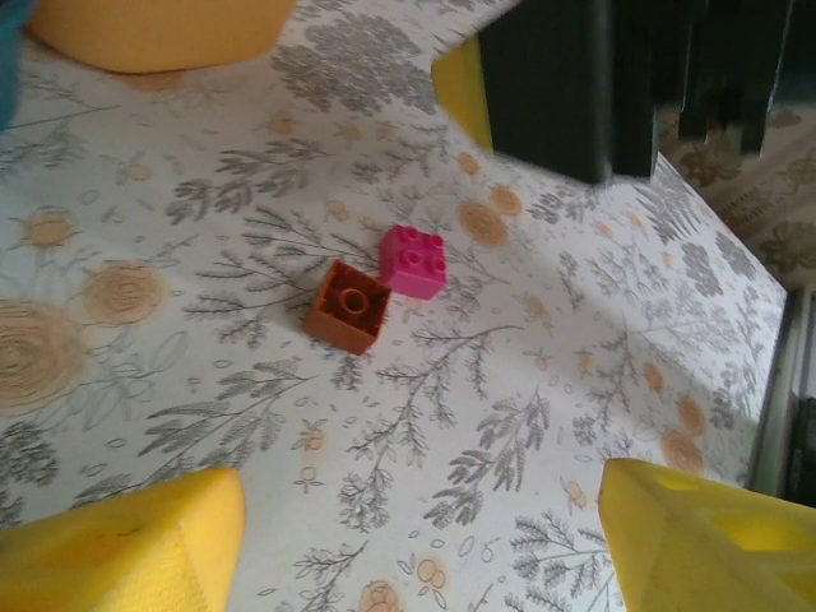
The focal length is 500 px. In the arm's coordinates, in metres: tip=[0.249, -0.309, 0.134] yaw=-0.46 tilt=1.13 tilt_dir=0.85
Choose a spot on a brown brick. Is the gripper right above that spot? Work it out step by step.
Brown brick: pixel (347, 305)
Going straight down, the gripper lands at: (266, 568)
Error right in the picture ≈ 0.016 m
Error up in the picture ≈ 0.110 m
Picture right, in the arm's axes = (cos(yaw), sin(yaw)) = (cos(-0.46), sin(-0.46)) = (0.896, -0.444)
Picture up, in the arm's axes = (-sin(yaw), cos(yaw)) = (0.444, 0.896)
Move = error right × picture right + error up × picture up = 0.016 × (0.896, -0.444) + 0.110 × (0.444, 0.896) = (0.063, 0.091) m
Target = tip + move = (0.249, -0.309) + (0.063, 0.091) = (0.312, -0.218) m
Length of the move = √(0.063² + 0.091²) = 0.111 m
Lined up (within 0.02 m)? 0.111 ≥ 0.02, so no
